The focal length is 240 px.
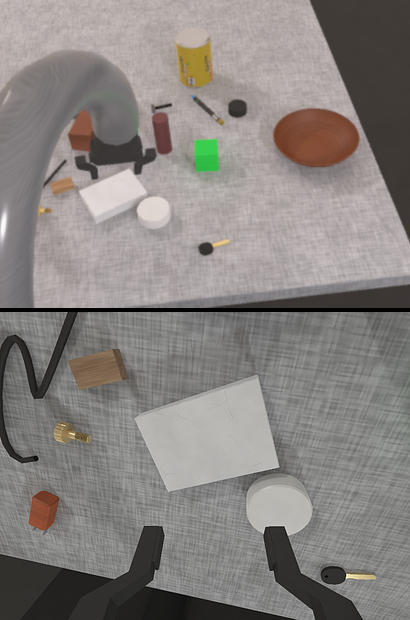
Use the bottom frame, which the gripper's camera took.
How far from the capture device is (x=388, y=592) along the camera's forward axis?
0.857 feet

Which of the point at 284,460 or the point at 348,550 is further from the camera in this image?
the point at 348,550

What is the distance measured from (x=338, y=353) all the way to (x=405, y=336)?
0.135ft

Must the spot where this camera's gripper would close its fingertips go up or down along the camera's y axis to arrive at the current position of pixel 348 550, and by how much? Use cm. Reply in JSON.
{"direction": "down", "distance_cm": 4.8}

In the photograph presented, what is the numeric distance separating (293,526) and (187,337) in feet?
0.590

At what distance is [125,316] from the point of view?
17.9 cm

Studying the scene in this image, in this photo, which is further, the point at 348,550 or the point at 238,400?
the point at 348,550

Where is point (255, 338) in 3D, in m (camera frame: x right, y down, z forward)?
(0.036, -0.093, 0.173)

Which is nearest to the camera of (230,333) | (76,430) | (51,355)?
(230,333)

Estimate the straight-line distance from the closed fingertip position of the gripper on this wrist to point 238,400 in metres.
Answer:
0.094

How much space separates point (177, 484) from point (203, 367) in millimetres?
100

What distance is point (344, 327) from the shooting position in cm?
16.2

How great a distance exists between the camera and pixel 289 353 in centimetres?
17.4

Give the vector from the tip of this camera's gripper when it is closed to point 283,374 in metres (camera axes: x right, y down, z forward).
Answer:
(0.055, -0.108, 0.037)

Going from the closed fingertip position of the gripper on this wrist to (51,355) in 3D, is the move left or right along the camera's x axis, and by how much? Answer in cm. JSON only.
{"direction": "left", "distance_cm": 13.5}

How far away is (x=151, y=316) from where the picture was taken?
6.95 inches

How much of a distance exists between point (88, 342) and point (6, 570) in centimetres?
256.0

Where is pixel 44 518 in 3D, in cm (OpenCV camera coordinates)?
(-17.8, 5.8, 26.5)

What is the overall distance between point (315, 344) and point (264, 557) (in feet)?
0.694

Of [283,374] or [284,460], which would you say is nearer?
[283,374]

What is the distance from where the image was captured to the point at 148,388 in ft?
0.658

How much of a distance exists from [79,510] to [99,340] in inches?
7.28

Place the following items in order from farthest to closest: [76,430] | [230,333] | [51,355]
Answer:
[76,430], [51,355], [230,333]

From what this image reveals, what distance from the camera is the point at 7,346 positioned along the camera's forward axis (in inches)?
7.79

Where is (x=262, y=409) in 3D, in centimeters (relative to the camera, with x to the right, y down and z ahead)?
(4.2, -4.1, 17.4)

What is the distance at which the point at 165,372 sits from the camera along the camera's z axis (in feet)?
0.633

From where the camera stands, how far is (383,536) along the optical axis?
0.757 feet
